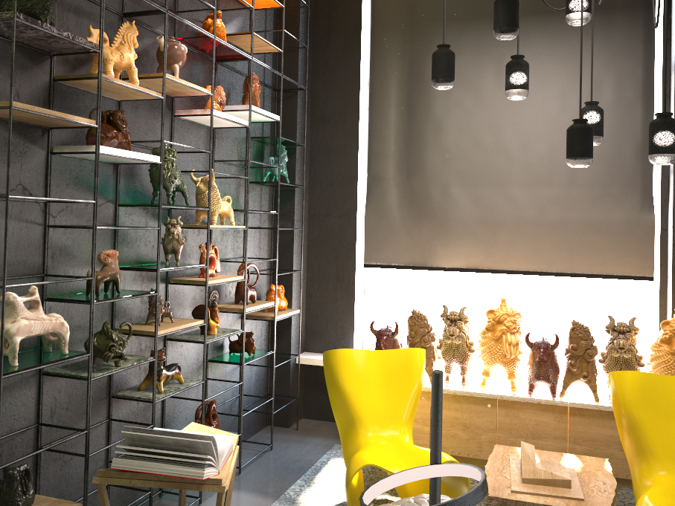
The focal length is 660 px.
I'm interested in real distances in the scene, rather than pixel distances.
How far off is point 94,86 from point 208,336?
1665mm

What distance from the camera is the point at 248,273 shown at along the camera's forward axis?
4.74 metres

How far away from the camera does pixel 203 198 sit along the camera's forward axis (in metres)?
3.97

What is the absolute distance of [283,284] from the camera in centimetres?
537

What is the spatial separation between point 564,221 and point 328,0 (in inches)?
105

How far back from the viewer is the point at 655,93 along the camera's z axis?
4.96 metres

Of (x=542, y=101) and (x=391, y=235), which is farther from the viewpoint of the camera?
(x=391, y=235)

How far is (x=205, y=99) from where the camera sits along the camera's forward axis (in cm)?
427

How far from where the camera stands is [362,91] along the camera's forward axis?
5.47m

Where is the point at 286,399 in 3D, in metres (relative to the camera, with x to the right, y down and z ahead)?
(-0.41, 1.18, 5.40)

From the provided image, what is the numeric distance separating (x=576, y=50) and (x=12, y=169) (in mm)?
3979

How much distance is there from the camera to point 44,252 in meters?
3.00

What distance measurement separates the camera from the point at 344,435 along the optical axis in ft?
13.3

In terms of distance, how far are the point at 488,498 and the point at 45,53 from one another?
3.01 metres

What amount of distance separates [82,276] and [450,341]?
8.49 ft

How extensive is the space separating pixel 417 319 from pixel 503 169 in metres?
1.39

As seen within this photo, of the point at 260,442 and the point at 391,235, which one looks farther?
the point at 391,235

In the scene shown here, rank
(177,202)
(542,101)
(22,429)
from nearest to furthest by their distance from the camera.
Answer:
(22,429) → (177,202) → (542,101)

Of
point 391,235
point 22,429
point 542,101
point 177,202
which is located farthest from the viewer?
point 391,235

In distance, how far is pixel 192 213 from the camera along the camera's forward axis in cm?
419

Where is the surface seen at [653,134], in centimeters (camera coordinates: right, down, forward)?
(141, -53, 292)

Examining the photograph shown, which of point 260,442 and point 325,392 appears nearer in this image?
point 260,442

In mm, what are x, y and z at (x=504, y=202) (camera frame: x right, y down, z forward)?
(1295, -392, 5077)
